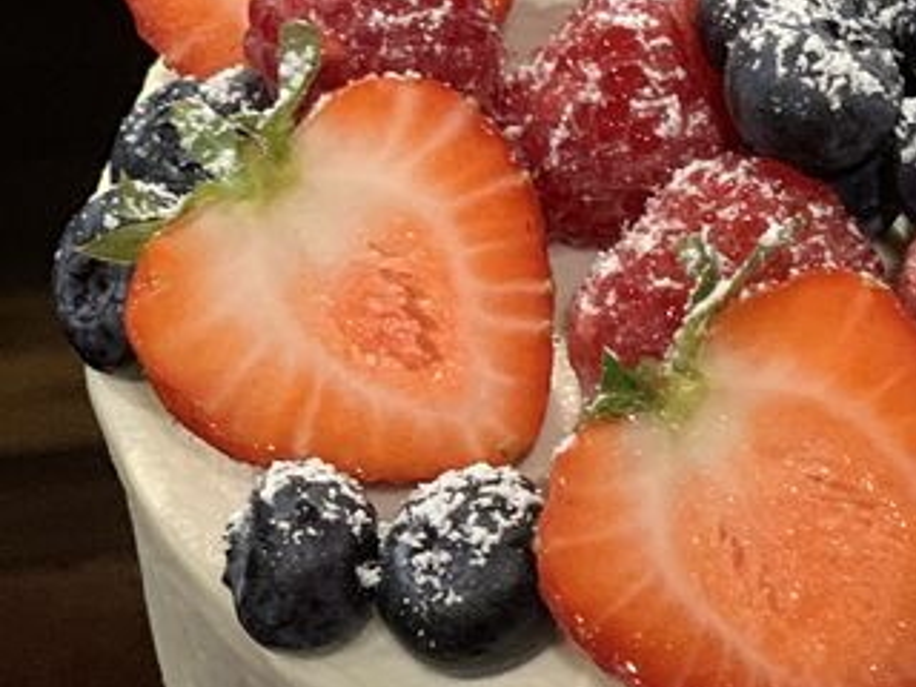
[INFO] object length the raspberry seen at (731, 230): 2.7 centimeters
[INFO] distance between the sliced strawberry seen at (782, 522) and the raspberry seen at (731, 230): 3.4 centimeters
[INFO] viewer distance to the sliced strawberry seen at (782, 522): 42.9 centimeters
